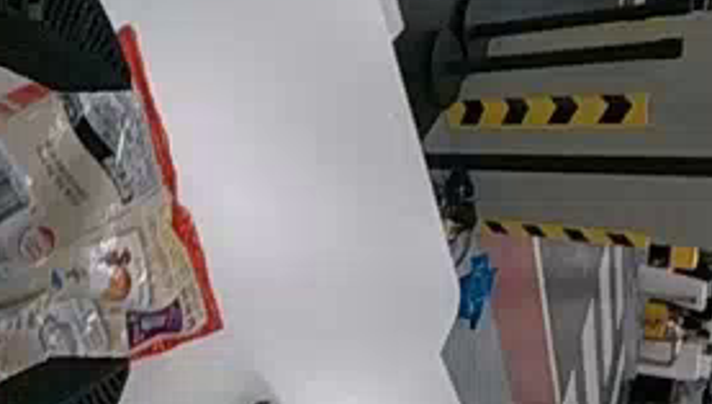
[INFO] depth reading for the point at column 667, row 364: 921 cm
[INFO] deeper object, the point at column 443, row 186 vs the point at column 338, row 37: the point at column 443, row 186
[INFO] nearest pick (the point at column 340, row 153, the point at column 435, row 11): the point at column 340, row 153
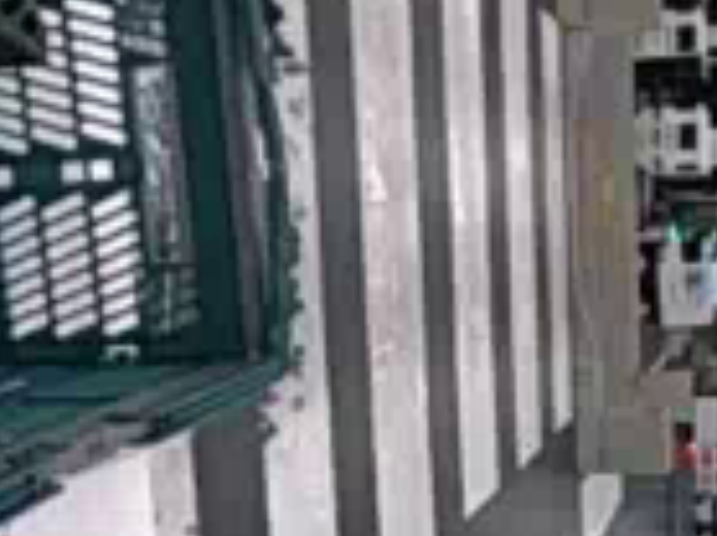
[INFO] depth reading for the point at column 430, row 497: 380 cm
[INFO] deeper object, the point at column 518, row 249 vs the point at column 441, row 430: the point at column 518, row 249
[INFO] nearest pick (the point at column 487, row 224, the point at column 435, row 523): the point at column 435, row 523
